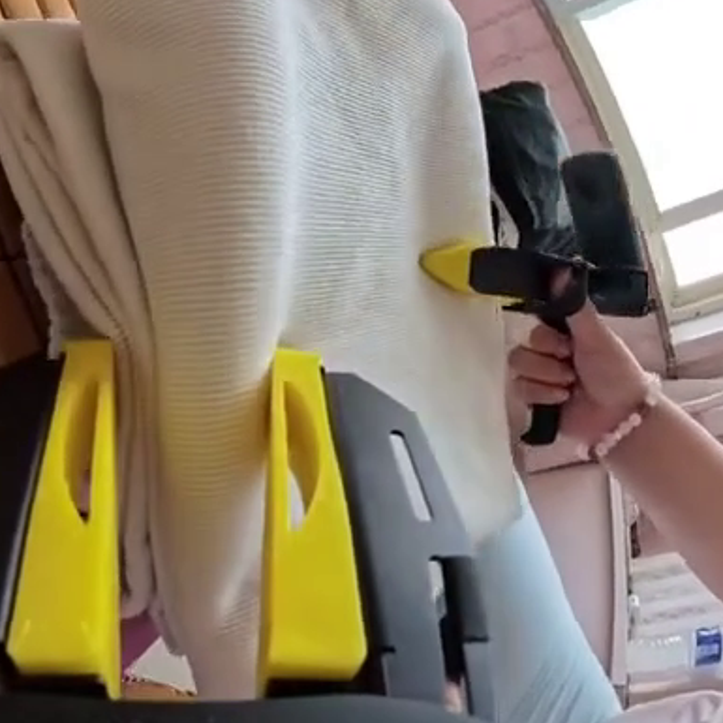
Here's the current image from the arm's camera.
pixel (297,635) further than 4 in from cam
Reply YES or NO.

NO

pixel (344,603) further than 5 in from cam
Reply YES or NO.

NO

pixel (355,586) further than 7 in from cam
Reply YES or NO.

NO

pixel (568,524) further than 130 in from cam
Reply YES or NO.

NO

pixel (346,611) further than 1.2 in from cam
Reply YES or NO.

YES

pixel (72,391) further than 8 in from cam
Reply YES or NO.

NO

